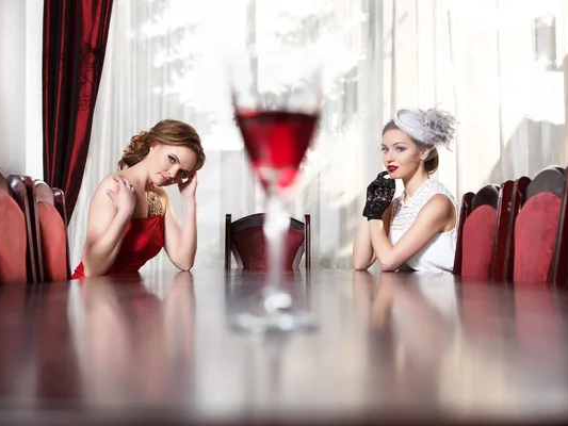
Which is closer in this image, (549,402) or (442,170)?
(549,402)

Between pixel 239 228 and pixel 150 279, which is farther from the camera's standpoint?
pixel 239 228

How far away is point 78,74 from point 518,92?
2990 mm

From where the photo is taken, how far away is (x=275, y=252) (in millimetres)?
533

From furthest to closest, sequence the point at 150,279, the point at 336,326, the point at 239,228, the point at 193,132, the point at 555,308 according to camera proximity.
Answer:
the point at 239,228 → the point at 193,132 → the point at 150,279 → the point at 555,308 → the point at 336,326

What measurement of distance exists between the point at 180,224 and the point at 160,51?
120 cm

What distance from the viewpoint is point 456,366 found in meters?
0.34

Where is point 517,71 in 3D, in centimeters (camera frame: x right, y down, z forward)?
(160, -97, 422)

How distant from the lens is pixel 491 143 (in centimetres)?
423

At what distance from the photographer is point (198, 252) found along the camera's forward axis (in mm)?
4163

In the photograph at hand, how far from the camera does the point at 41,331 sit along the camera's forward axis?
49 centimetres

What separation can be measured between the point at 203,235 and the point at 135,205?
132 centimetres

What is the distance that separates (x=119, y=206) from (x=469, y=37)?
2847mm

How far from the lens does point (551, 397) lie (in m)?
0.27

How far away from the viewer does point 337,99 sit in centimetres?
421

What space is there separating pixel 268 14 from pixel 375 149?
3.95 ft

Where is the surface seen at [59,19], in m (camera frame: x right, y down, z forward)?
(-1.52, -1.31, 4.14)

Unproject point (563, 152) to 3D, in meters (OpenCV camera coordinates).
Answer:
(1.87, -0.40, 4.12)

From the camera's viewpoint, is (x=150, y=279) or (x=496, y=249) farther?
(x=496, y=249)

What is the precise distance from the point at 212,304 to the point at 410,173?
2.20 metres

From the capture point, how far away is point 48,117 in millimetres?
4079

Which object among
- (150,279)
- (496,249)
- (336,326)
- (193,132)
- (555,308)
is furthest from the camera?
(193,132)

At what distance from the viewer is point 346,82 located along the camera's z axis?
13.9 feet
